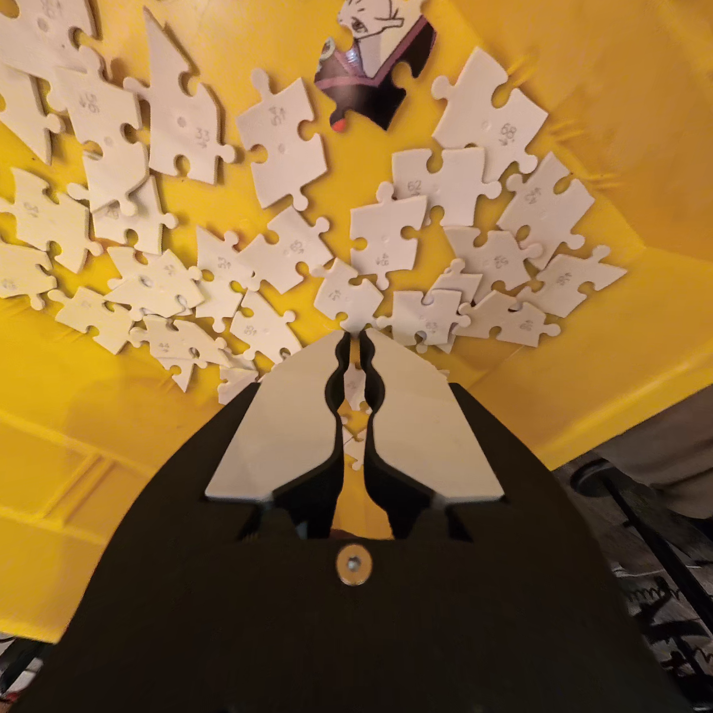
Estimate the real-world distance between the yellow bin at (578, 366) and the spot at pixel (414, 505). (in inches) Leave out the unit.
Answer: 3.8
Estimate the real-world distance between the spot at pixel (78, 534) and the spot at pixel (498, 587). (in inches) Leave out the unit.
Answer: 5.4
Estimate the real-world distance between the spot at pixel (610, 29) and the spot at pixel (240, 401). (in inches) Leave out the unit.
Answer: 4.8
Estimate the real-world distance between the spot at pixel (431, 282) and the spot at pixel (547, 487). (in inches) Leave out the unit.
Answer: 3.5
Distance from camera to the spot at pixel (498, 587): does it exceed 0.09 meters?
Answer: no
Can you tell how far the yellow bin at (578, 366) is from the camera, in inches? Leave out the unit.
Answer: 4.7
